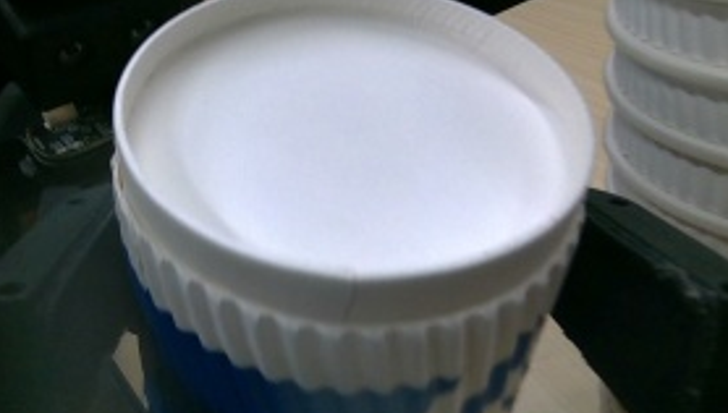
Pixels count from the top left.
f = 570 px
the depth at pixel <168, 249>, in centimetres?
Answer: 6.3 centimetres from the camera.
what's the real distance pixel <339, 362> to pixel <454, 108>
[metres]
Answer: I'd say 0.038 metres.
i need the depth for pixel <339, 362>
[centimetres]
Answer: Depth: 6.4 centimetres.
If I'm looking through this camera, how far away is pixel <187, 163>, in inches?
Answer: It's about 2.8 inches away.
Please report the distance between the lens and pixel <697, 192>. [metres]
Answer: Around 0.116 metres.
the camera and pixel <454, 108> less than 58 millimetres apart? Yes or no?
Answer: no
